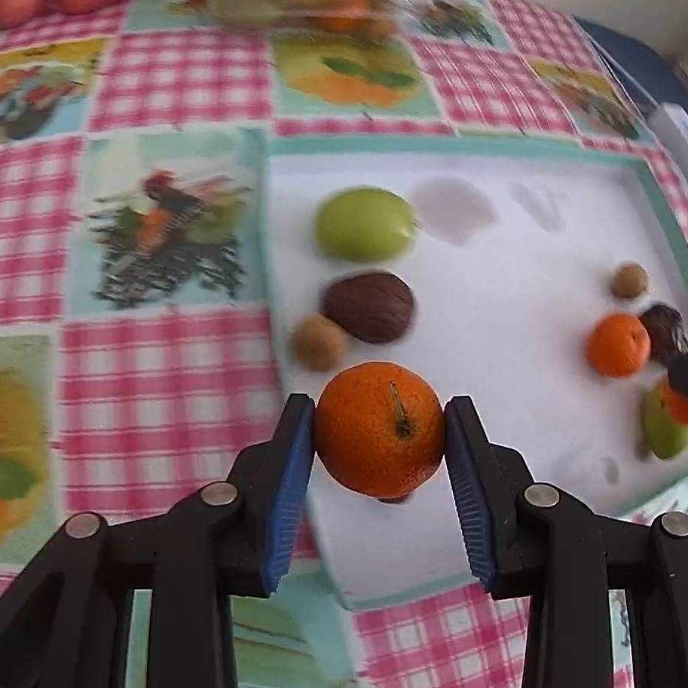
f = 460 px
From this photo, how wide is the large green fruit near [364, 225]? 4.9 centimeters
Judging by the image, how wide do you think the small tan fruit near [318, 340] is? 2.5 centimeters
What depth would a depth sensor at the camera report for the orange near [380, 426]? 10.3 centimeters
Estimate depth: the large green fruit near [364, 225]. 22.0 centimeters
